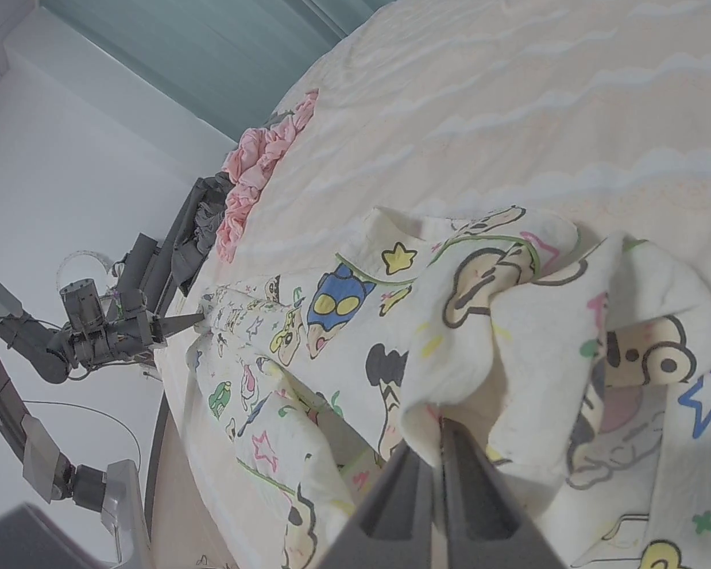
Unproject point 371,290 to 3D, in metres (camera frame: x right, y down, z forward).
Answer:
(0.008, 0.003, 0.163)

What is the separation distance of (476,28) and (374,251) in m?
0.302

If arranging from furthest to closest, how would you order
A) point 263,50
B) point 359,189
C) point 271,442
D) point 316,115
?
point 263,50
point 316,115
point 359,189
point 271,442

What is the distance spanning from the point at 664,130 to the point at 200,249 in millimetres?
969

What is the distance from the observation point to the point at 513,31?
0.662ft

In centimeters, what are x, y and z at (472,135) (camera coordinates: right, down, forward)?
(8.0, -10.8, 18.8)

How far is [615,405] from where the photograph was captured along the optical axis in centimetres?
7.5

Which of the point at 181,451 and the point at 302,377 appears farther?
the point at 181,451

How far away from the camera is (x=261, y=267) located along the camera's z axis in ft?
1.345

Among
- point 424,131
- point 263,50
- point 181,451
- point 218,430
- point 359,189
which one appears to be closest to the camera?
point 424,131

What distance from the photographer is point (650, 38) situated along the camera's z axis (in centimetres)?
9.1

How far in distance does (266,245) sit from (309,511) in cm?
38.7

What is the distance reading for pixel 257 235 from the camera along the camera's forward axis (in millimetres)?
487

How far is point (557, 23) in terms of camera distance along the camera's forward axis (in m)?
0.161

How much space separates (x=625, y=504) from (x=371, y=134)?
36.3 cm

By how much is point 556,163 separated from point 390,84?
0.325m

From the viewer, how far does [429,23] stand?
0.397m

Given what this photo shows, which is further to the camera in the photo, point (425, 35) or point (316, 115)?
point (316, 115)

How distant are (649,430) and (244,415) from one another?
299mm

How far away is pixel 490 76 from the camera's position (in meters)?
0.201

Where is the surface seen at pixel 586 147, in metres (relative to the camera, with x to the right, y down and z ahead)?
(0.117, -0.073, 0.115)

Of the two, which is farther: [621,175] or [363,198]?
[363,198]

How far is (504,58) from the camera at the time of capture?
19.6 cm
